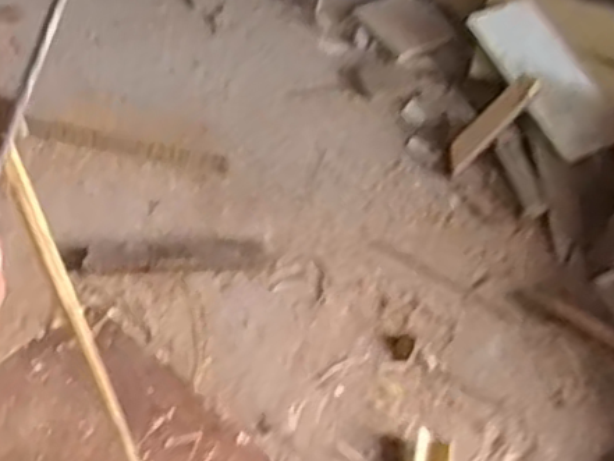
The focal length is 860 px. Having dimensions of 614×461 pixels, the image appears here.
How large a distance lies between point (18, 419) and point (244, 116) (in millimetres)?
644

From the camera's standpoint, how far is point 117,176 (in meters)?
1.037

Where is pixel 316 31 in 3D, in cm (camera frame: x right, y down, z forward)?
(1.3, -29.9, 131.3)

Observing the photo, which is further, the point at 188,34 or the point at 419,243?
the point at 188,34

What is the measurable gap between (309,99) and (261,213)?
0.236 metres

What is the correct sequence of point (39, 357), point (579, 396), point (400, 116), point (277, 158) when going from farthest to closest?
point (400, 116) → point (277, 158) → point (579, 396) → point (39, 357)

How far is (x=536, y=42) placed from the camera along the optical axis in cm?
129.7

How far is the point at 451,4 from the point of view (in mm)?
1385

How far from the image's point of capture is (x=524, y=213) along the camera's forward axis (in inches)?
45.85

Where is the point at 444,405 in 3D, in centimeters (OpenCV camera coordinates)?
(14.6, 18.9, 96.0)

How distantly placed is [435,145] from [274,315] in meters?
0.381

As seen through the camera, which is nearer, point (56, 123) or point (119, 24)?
point (56, 123)

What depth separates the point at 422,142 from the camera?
1210 millimetres

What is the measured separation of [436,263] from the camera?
42.78 inches

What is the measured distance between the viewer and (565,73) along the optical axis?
1281 millimetres

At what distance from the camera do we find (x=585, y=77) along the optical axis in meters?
1.278

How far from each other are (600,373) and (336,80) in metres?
0.521

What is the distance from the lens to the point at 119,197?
1025 mm

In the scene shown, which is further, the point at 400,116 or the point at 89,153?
the point at 400,116

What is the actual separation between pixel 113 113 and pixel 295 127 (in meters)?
0.246

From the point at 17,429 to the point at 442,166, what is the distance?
75.2 centimetres

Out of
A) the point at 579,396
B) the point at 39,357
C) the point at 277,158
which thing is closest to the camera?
the point at 39,357

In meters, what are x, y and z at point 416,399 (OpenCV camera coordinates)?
(0.116, 0.182, 0.955)
